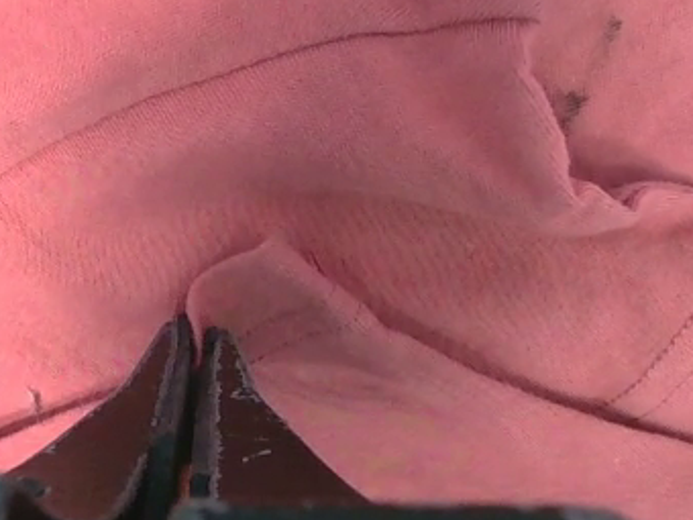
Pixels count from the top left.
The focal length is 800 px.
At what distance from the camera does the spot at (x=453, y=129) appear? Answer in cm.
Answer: 12.9 centimeters
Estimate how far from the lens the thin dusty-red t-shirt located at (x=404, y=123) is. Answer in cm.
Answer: 13.1 centimeters
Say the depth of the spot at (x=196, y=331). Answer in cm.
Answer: 14.9 centimeters
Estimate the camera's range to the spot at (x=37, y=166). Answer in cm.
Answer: 13.6 centimeters
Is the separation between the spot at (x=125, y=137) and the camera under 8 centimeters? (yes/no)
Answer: No
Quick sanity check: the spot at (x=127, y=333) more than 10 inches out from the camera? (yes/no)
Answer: No
